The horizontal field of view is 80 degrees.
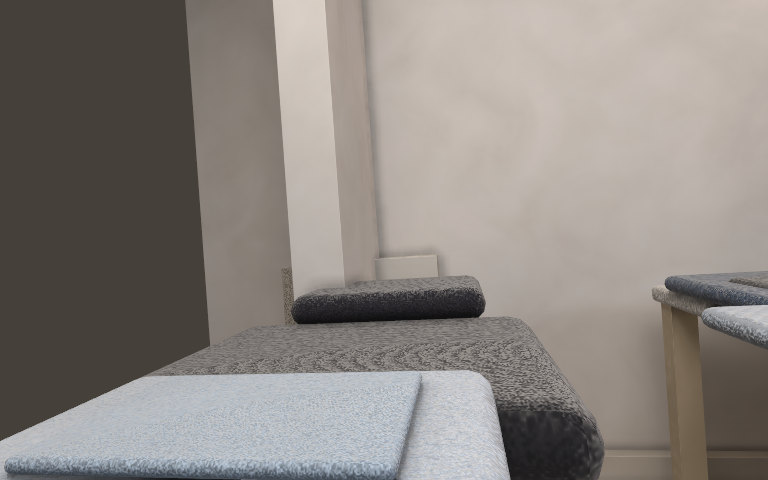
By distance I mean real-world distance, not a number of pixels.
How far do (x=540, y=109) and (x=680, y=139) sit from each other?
49.0 cm

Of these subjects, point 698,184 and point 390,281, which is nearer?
point 390,281

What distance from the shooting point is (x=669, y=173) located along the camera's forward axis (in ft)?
5.291

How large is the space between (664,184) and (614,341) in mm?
588

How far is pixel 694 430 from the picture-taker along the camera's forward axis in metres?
1.335

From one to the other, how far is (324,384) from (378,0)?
168.2cm

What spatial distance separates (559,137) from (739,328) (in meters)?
1.079

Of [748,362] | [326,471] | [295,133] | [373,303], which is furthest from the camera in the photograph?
[748,362]

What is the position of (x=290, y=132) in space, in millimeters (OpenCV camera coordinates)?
(-260, -299, 1270)

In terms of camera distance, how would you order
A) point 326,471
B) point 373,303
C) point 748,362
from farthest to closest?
point 748,362 → point 373,303 → point 326,471

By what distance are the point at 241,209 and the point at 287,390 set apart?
1.513 meters

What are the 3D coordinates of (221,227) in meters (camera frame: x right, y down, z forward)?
(-0.678, -0.052, 1.903)

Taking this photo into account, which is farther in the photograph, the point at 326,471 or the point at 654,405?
the point at 654,405

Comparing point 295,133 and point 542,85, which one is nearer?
point 295,133

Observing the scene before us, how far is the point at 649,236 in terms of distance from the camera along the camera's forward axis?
1.627 meters

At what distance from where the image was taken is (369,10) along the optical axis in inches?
70.18

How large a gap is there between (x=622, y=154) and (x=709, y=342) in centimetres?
72.7

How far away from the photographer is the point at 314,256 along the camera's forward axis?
1264mm

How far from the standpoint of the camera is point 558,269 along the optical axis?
168.1cm

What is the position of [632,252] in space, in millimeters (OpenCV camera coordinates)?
(892, 45, 1638)

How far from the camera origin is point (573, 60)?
1660mm

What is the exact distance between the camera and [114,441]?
38.2cm

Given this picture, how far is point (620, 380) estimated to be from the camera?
1.652m
